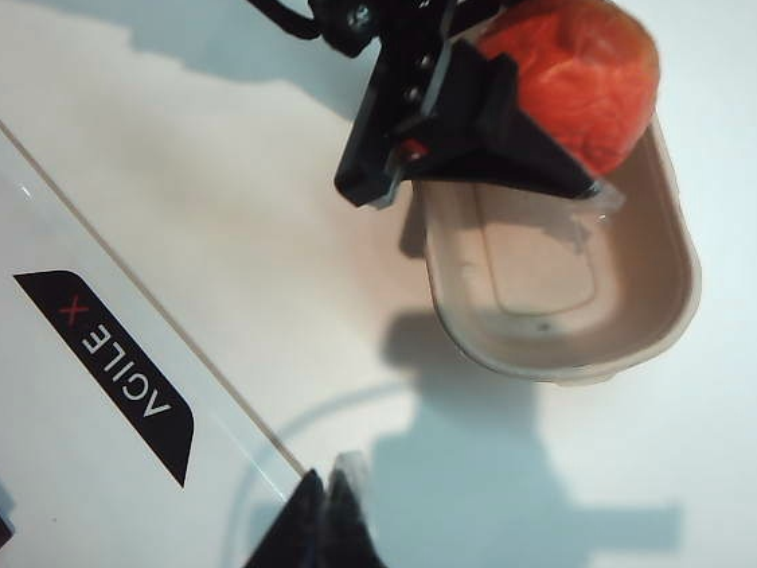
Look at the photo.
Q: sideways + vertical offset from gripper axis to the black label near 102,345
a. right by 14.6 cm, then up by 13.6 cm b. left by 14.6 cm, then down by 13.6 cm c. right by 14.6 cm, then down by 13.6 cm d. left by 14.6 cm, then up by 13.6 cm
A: b
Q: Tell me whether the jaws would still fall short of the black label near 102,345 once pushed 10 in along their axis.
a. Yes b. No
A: b
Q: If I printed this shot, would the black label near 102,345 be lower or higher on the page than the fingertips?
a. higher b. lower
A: a
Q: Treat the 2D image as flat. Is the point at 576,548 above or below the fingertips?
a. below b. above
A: a
